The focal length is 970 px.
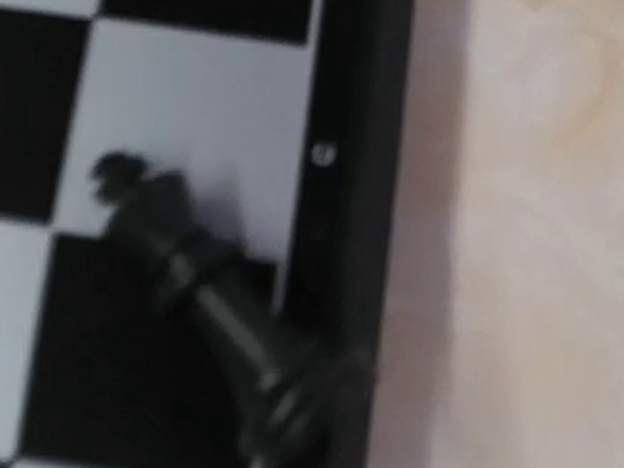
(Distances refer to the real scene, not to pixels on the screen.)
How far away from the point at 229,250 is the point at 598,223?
6.5cm

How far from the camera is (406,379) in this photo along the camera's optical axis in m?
0.15

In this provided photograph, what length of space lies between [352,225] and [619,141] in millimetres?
54

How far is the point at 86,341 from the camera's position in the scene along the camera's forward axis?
0.425 ft

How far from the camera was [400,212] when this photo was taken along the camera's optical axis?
154 mm

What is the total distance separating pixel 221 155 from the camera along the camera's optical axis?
0.14 metres

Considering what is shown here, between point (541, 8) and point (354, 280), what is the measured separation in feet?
0.21

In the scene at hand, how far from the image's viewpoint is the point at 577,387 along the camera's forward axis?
5.96 inches

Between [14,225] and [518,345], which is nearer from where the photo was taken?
[14,225]

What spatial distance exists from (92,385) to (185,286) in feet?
0.06

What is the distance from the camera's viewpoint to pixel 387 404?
14.8 cm

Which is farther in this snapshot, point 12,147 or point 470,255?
point 470,255

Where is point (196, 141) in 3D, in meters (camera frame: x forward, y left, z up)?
(0.136, 0.016, 0.013)

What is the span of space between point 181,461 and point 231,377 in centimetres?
1.3

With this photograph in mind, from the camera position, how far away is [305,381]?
12.3 cm

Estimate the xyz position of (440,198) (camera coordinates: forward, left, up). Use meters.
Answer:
(0.155, -0.021, 0.006)

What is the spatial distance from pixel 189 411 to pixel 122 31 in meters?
0.06

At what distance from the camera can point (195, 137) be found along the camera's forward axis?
13.6cm

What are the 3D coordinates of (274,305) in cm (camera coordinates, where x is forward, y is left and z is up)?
(13.3, 0.5, -1.0)

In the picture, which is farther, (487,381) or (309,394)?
(487,381)

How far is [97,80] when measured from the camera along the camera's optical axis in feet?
0.45
